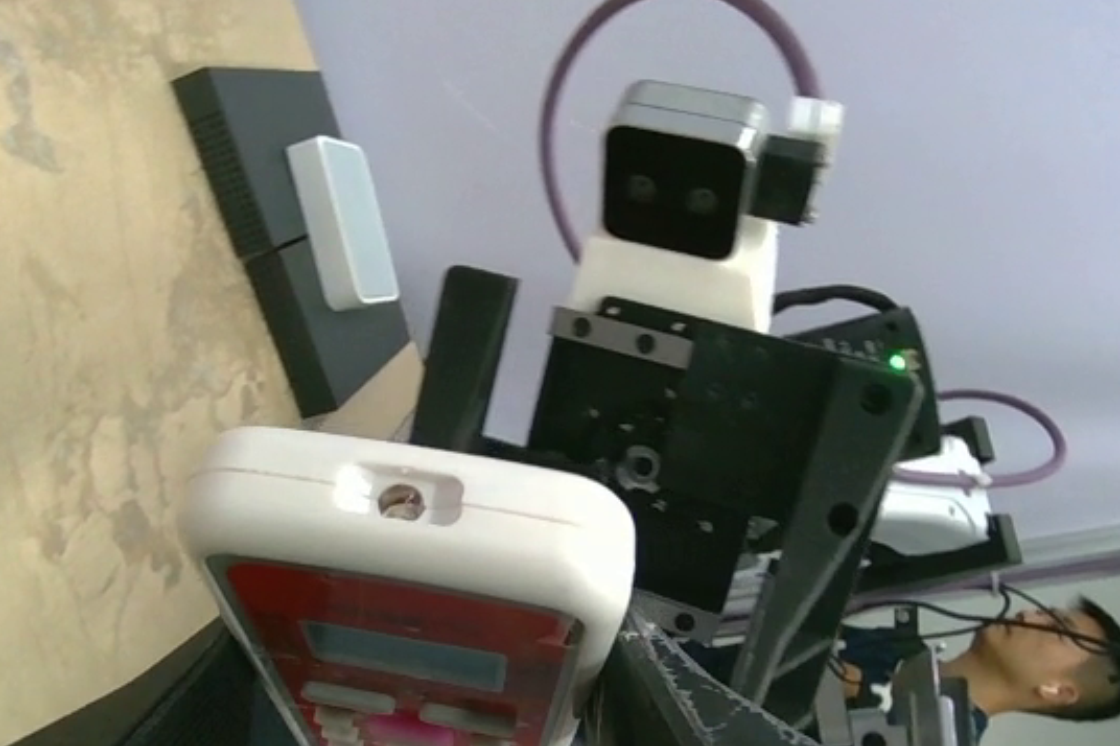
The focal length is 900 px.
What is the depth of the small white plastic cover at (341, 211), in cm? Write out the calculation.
Physical size ≈ 10.2 cm
Opposite edges: (322, 137), (365, 303)
Apparent size = √((365 - 322)² + (303 - 137)²) = 171 px
Depth = focal length · physical size / apparent size = 900 · 10.2 / 171 = 53.7 cm
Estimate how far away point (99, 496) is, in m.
0.375
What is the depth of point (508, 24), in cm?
68.5
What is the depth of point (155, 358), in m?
0.429
